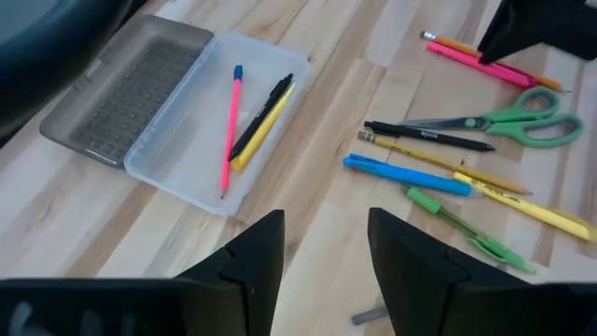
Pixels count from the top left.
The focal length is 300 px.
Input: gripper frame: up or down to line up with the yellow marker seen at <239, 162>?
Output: Down.
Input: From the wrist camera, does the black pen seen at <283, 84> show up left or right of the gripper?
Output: Left.
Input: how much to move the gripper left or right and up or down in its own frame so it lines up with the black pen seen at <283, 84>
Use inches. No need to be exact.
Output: Left 1 in, then up 1 in.
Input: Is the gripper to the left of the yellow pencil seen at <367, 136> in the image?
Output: Yes.
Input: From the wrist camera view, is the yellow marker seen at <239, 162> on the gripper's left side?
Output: Yes.
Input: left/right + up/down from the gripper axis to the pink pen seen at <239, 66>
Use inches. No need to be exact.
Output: Left 4 in, then up 2 in.
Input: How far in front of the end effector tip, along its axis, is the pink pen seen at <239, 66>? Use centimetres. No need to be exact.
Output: 32 cm.
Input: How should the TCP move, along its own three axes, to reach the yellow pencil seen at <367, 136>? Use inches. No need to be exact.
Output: Right 3 in, then down 1 in, then forward 10 in.
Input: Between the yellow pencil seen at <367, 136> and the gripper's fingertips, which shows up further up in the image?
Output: The yellow pencil seen at <367, 136>.
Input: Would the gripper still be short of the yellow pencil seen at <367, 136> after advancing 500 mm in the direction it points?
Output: No.
